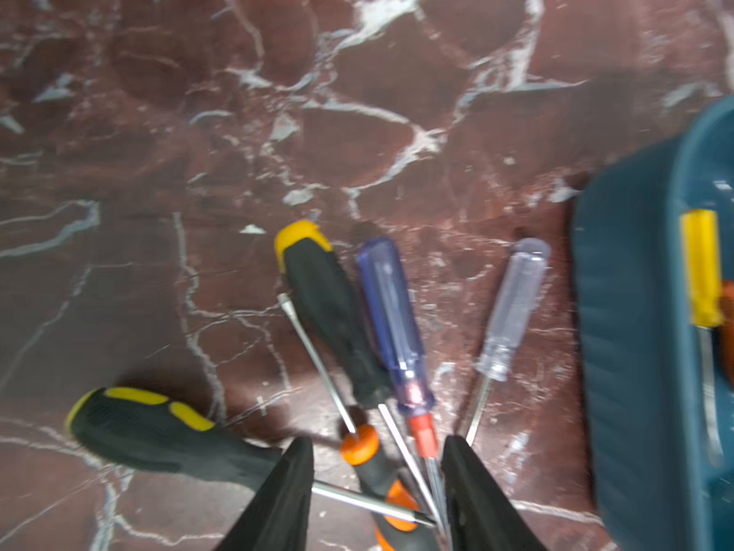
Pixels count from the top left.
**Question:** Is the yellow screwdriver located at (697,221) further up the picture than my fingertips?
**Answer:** Yes.

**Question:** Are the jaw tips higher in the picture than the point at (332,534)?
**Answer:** Yes.

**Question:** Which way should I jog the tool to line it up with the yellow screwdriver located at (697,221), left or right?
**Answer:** Right, judging by the image.

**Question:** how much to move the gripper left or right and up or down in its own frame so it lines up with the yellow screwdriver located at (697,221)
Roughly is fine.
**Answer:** Shift 0.19m to the right and 0.03m up.

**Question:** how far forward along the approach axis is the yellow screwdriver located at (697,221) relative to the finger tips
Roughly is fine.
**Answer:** Approximately 0.12m.

